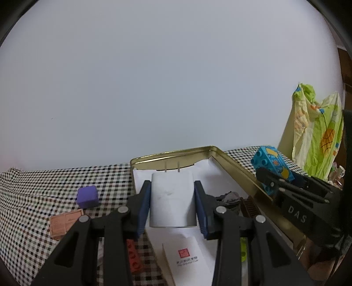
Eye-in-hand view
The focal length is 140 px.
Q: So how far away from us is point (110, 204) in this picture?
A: Roughly 20 cm.
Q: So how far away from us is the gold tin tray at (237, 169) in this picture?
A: Roughly 24 cm.
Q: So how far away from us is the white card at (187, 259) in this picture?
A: Roughly 10 cm.
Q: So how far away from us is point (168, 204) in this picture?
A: Roughly 9 cm.
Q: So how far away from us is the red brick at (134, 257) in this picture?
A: Roughly 11 cm.
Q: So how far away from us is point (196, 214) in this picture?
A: Roughly 9 cm.
